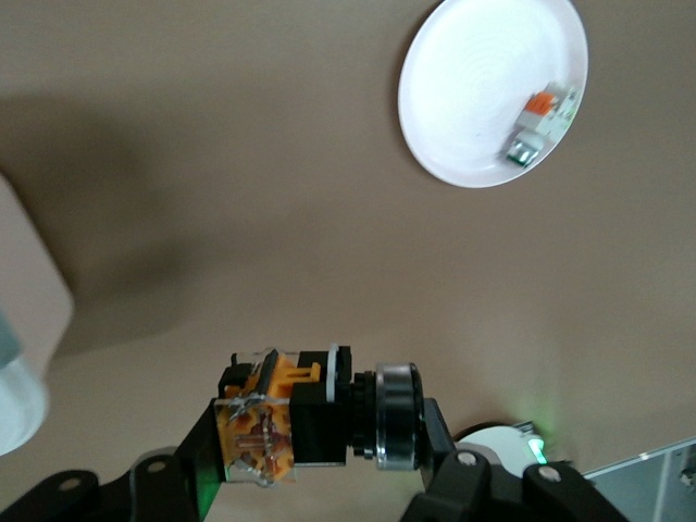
From where this photo was taken, how far away is pixel (x=362, y=474)? Use a full sentence. Answer: In camera coordinates, pixel (x=362, y=474) has a depth of 0.646 m.
Camera distance of the pink plate at (x=479, y=98)? Use a full sentence. Answer: Relative to the camera, the pink plate at (x=479, y=98) sits at a depth of 0.407 m.
Estimate the distance between the camera and the orange switch at (x=261, y=419). Use a full sentence. Answer: The scene depth at the orange switch at (x=261, y=419) is 0.129 m.
What's the camera depth reading for pixel (x=464, y=158)? Use a full sentence. Answer: The range from the camera to pixel (x=464, y=158) is 0.433 m.
